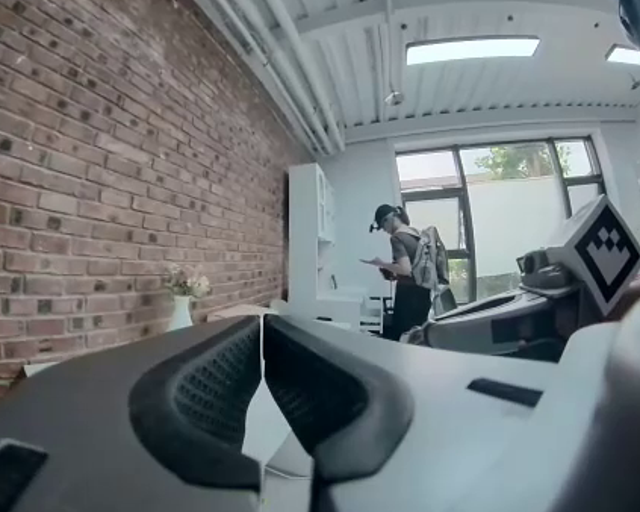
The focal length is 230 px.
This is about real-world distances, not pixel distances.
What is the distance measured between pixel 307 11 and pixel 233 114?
1206mm

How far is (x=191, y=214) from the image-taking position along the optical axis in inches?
37.25

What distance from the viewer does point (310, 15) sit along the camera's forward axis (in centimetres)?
130.1

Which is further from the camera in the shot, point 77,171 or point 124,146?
point 124,146

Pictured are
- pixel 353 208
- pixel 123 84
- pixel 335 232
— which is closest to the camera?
pixel 123 84

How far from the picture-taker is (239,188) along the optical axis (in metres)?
1.367

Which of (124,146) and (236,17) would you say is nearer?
(124,146)

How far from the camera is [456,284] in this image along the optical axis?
335.6cm

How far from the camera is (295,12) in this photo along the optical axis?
4.130 ft

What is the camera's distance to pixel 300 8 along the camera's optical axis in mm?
1219

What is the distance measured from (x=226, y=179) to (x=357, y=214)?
2423 mm

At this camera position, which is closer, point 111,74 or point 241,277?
point 111,74

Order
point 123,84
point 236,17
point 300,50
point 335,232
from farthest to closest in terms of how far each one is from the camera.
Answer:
point 335,232 > point 300,50 > point 236,17 > point 123,84

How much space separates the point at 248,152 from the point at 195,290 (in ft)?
3.686

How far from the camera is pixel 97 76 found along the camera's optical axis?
0.378 meters

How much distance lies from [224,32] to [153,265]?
5.410ft

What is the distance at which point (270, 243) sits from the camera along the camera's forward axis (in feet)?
6.042

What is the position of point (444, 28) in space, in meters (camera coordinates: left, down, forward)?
(-1.327, -1.969, 1.457)

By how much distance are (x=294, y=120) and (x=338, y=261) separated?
2004 millimetres

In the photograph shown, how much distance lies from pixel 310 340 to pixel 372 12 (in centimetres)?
216.2

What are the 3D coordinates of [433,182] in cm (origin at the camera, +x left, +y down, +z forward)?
(-177.6, -104.1, 338.0)

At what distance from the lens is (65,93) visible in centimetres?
29.8

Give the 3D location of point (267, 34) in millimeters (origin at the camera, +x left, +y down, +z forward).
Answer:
(273, -1482, 1072)
